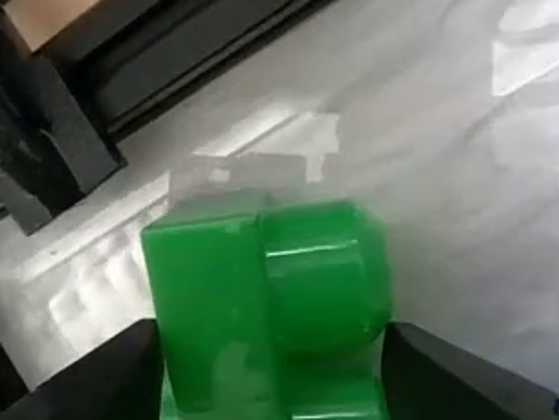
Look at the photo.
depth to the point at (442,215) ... 5 in
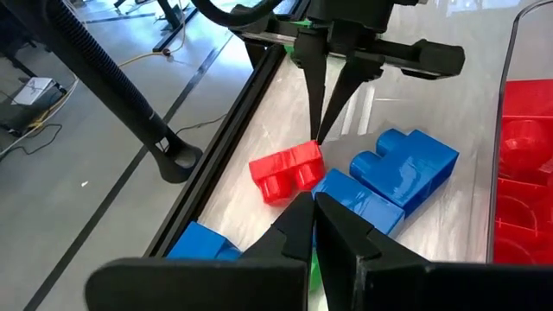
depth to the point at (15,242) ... 62 in
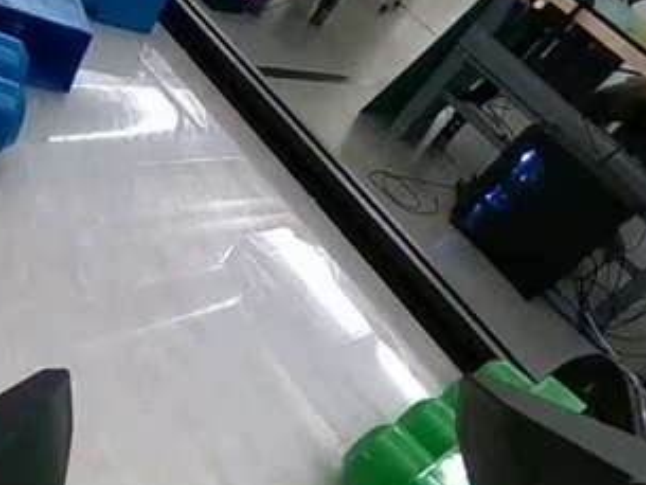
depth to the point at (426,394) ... 12 in
